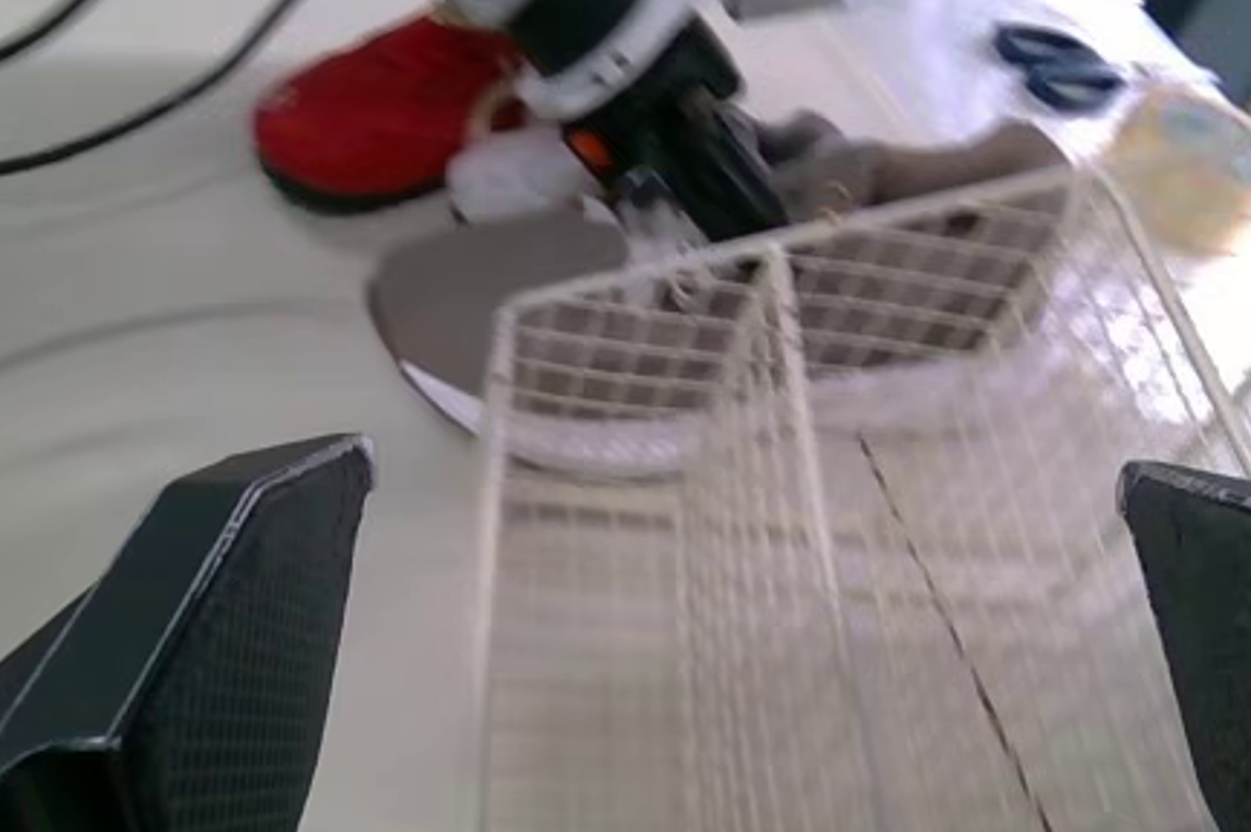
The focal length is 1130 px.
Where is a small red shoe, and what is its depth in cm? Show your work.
Location: (365, 131)
Edges: (360, 48), (429, 192)
Size in pixels = √((429 − 360)² + (192 − 48)²) = 160 px
Real size ≈ 5.8 cm
Depth = focal length × real size / size in pixels = 1130 × 5.8 / 160 = 41.0 cm
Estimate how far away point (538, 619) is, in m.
0.330
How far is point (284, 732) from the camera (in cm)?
7.9
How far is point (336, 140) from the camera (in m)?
0.411
